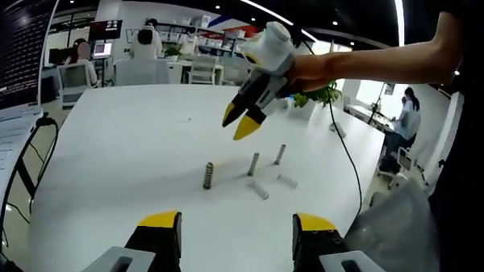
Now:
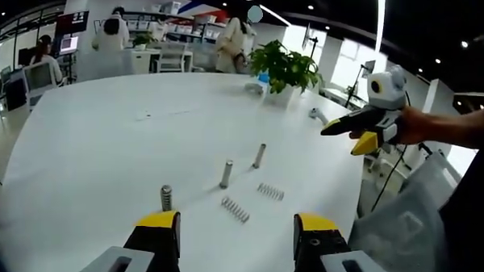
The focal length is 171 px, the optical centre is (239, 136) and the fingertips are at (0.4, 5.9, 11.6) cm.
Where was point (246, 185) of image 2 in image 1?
[268, 175]
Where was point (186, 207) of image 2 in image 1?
[220, 185]
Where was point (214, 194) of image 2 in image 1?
[241, 180]
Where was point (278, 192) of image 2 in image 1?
[293, 182]
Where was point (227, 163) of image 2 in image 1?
[255, 153]
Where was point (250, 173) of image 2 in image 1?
[271, 167]
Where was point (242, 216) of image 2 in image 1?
[263, 195]
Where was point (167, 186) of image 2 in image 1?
[210, 163]
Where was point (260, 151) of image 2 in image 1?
[281, 150]
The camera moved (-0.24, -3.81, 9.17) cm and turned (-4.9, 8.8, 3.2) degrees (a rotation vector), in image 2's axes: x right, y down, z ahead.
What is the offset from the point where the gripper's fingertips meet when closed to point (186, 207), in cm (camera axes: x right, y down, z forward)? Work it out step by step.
Match in image 1: (220, 185)
Lens distortion: too large to triangulate
Depth by eye ≈ 24.3 cm
Right of the camera ≈ -8.3 cm
Down from the camera ≈ 11.0 cm
From the fingertips = (right, down, depth) − fingertips = (-8.3, 11.0, 24.3) − (0.4, 5.9, 11.6) = (-8.7, 5.1, 12.7) cm
Between the fingers? no
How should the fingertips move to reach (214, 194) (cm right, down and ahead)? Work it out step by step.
Match in image 1: (241, 180)
Lens distortion: too large to triangulate
Depth by eye ≈ 28.0 cm
Right of the camera ≈ -4.4 cm
Down from the camera ≈ 10.0 cm
From the fingertips = (right, down, depth) − fingertips = (-4.4, 10.0, 28.0) − (0.4, 5.9, 11.6) = (-4.8, 4.1, 16.4) cm
Between the fingers? no
